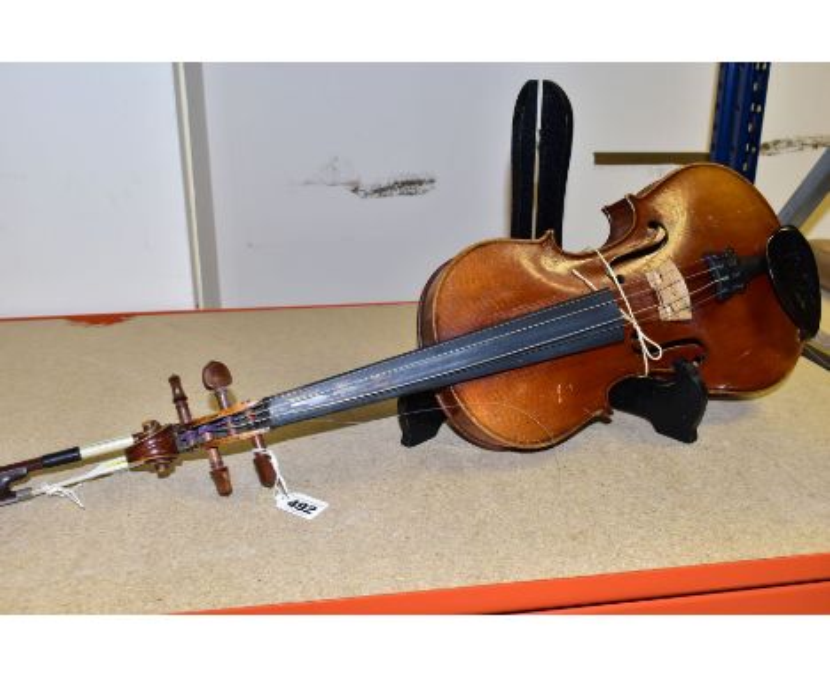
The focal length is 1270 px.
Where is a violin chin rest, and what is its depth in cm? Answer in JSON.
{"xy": [795, 279], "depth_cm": 104.7}
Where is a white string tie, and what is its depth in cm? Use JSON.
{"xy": [641, 335], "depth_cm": 98.8}
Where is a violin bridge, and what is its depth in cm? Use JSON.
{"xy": [671, 291], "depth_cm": 100.1}
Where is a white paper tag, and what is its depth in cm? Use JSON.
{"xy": [300, 504], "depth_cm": 96.2}
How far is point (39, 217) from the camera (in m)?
1.437
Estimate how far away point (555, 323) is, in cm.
95.9
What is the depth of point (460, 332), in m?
0.952
